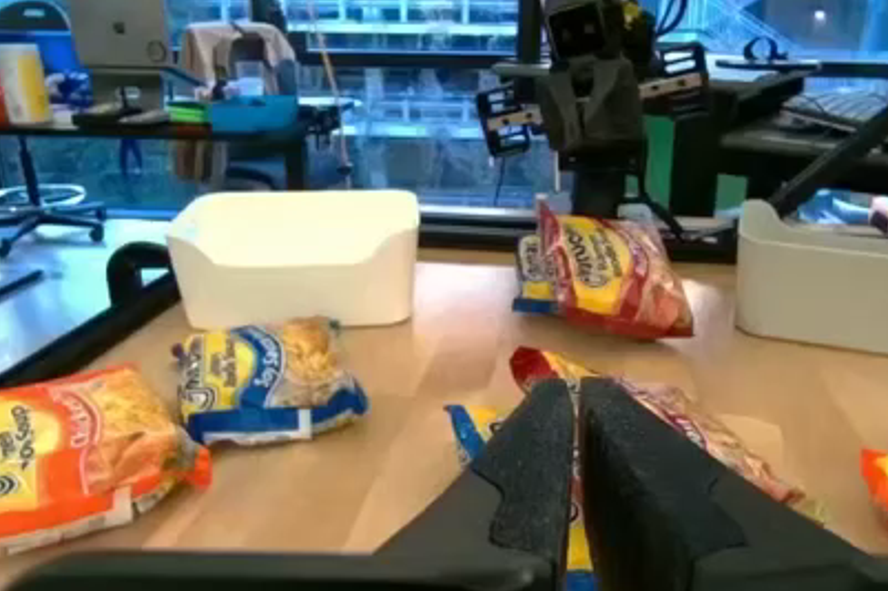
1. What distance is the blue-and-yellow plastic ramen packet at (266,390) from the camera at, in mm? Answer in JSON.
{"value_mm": 437}
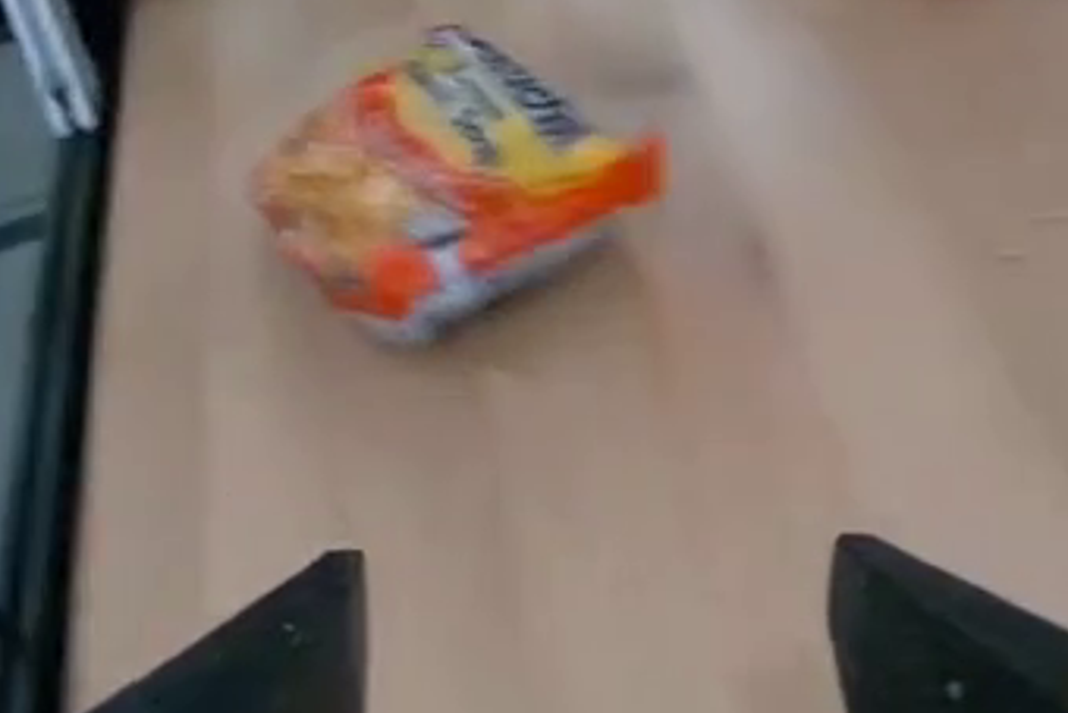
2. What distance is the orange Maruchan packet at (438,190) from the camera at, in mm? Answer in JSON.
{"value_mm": 308}
